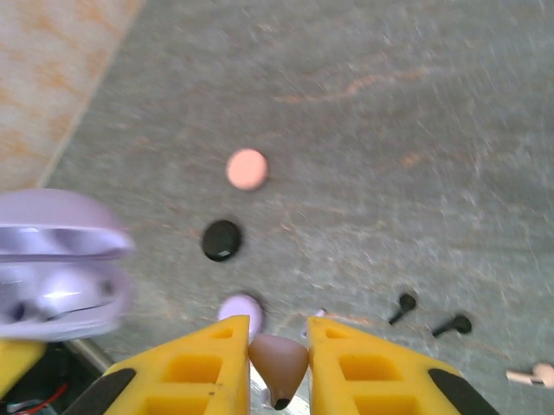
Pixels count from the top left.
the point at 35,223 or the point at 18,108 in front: The point at 35,223
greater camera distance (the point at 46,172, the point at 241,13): The point at 46,172
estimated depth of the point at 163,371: 2.5 inches
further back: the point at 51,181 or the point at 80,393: The point at 51,181
